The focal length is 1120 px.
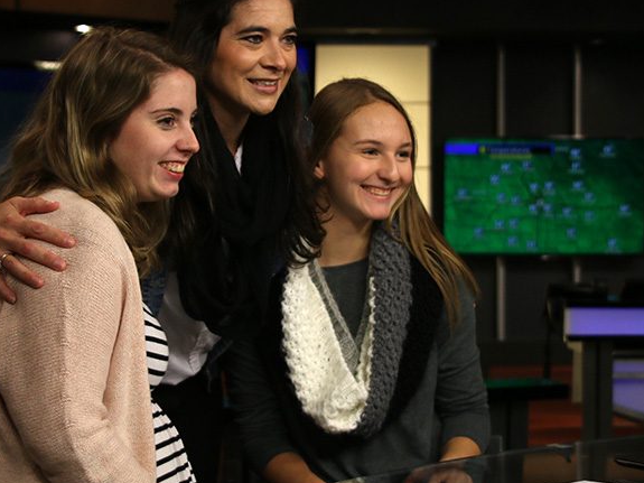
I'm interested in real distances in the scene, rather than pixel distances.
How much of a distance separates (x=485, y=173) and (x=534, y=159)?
405 mm

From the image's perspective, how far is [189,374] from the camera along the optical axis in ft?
6.99

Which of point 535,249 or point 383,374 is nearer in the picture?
point 383,374

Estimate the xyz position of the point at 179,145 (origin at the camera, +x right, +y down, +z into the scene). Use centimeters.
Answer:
(-22, -15, 174)

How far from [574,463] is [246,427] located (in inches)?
30.6

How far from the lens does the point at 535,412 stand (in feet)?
22.2

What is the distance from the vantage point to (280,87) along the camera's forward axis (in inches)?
87.3

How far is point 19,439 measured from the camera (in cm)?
140

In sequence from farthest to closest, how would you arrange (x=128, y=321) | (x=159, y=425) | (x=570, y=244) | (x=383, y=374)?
(x=570, y=244) → (x=383, y=374) → (x=159, y=425) → (x=128, y=321)

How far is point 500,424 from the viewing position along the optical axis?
137 inches

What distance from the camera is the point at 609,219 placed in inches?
340

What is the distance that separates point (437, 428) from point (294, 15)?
0.90m

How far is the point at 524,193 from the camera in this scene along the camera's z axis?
862cm

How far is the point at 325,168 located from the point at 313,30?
5990mm

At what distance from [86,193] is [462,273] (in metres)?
0.99

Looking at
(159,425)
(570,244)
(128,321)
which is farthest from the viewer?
(570,244)

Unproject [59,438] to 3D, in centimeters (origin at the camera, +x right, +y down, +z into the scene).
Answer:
(-31, 23, 132)

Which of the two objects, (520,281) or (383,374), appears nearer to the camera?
(383,374)

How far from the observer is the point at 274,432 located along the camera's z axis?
221 centimetres

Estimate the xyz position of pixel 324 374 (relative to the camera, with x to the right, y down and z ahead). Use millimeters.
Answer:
(4, 256, 2147)

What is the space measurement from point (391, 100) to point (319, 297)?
0.43 meters

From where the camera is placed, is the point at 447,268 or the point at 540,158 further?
the point at 540,158

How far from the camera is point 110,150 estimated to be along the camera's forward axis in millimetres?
1692
